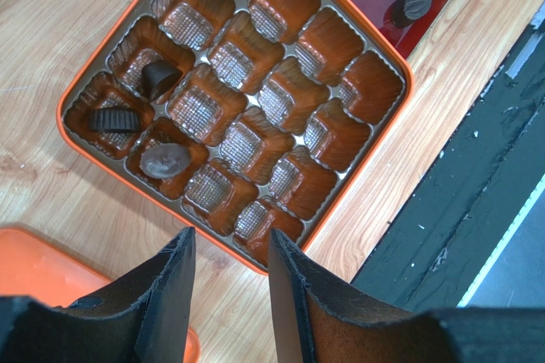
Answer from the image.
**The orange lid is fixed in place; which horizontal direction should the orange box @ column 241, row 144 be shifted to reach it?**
Left.

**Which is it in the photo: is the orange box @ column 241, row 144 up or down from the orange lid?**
Up.

